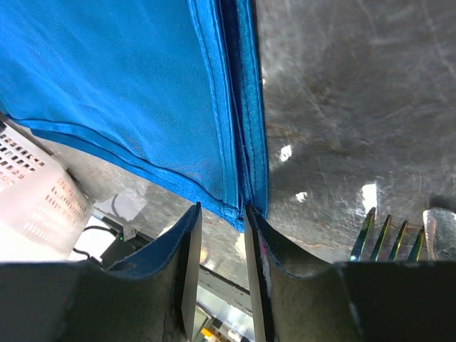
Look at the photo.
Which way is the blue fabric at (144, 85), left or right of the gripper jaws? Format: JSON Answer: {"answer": "left"}
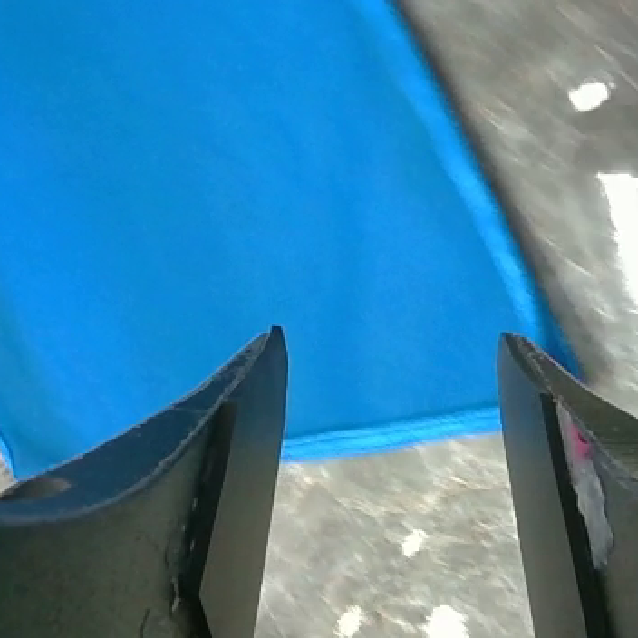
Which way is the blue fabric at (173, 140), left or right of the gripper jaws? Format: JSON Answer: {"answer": "left"}
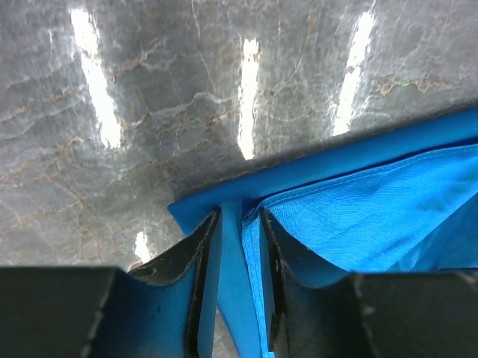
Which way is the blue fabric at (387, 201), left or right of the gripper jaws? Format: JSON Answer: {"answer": "right"}
